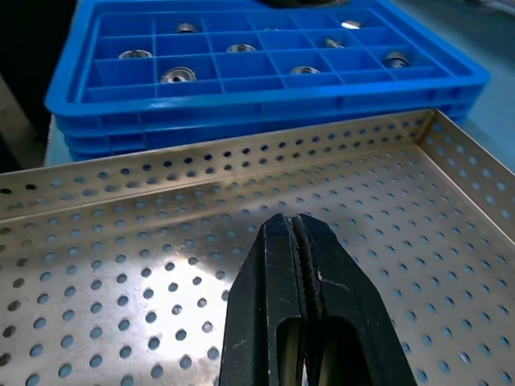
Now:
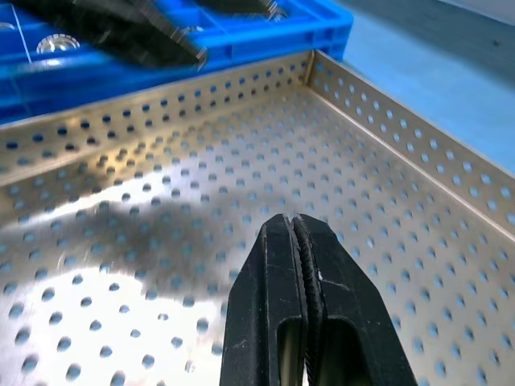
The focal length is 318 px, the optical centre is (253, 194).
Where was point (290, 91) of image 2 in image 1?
[397, 147]
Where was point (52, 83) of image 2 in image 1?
[169, 120]
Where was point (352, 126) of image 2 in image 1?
[463, 201]
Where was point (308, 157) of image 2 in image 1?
[405, 230]
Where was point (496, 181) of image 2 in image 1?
out of view
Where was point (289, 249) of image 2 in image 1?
on the gripper
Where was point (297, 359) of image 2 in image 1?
on the gripper
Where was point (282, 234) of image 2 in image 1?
on the gripper
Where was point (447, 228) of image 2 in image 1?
out of view
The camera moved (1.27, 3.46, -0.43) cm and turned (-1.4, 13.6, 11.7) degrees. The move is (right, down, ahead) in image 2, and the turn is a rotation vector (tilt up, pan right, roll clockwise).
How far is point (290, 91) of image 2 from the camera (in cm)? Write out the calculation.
Match in image 1: (397, 147)
Lens distortion: small
Corrected for the turn = (397, 147) rotated by (1.4, -13.6, -11.7) degrees = (302, 124)
Disparity in y = 124 − 91 = 33 px
Pixels from centre = 124 − 194 = -70 px
Depth = (focal length × move down − pixels from centre × move ahead) / disparity = (318 × 3.46 − (-70) × (-0.43)) / 33 = (1100.28 − 30.1) / 33 = 1070.18 / 33 = 32.4 cm
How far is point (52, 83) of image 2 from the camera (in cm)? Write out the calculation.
Match in image 1: (169, 120)
Lens distortion: small
Corrected for the turn = (169, 120) rotated by (1.4, -13.6, -11.7) degrees = (64, 132)
Disparity in y = 132 − 83 = 49 px
Pixels from centre = 132 − 194 = -62 px
Depth = (focal length × move down − pixels from centre × move ahead) / disparity = (318 × 3.46 − (-62) × (-0.43)) / 49 = (1100.28 − 26.66) / 49 = 1073.62 / 49 = 21.9 cm
